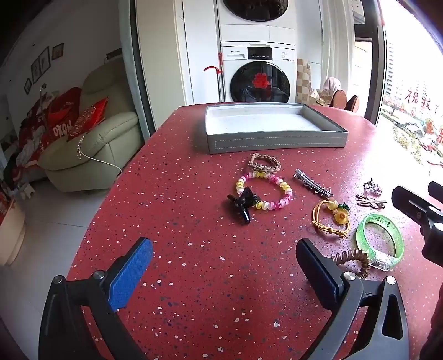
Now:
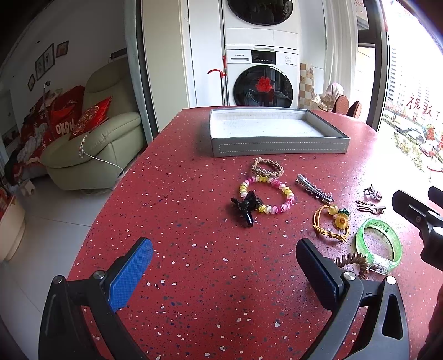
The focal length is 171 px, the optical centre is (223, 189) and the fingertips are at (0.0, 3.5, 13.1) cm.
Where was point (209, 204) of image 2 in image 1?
[205, 201]
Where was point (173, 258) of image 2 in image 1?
[169, 258]
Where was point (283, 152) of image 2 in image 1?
[280, 147]
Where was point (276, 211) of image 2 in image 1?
[273, 207]
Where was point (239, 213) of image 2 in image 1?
[236, 210]
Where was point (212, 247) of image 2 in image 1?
[208, 246]
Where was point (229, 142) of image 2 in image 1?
[225, 138]
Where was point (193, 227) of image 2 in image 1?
[189, 226]
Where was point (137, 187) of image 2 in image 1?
[133, 186]
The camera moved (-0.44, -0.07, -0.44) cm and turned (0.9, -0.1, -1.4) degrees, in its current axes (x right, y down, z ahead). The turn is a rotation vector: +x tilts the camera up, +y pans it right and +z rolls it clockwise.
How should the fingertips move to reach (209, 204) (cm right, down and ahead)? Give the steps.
In image 1: (205, 201)
Lens distortion: small
Without the rotation = (205, 201) rotated by (-0.9, 0.1, 1.4) degrees = (205, 203)
Shift in x = 205 - 209 = -4 px, too small to triangulate
Estimated depth ≈ 21.4 cm
Right of the camera = (x - centre x) × depth / focal length = (209 - 223) × 21.4 / 171 = -1.8 cm
Down from the camera = (y - centre y) × depth / focal length = (204 - 189) × 21.4 / 171 = 1.9 cm
Offset = (right, down, depth) - fingertips = (-1.8, 1.9, 21.4) - (0.0, 3.5, 13.1) = (-1.8, -1.6, 8.3) cm
Between the fingers? no
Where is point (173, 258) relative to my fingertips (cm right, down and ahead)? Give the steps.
In image 1: (169, 258)
Lens distortion: small
Without the rotation = (169, 258) rotated by (-0.9, 0.1, 1.4) degrees = (167, 260)
Shift in x = 167 - 173 = -6 px, too small to triangulate
Estimated depth ≈ 15.9 cm
Right of the camera ≈ -5.1 cm
Down from the camera ≈ 7.1 cm
Offset = (right, down, depth) - fingertips = (-5.1, 7.1, 15.9) - (0.0, 3.5, 13.1) = (-5.1, 3.6, 2.8) cm
Between the fingers? no
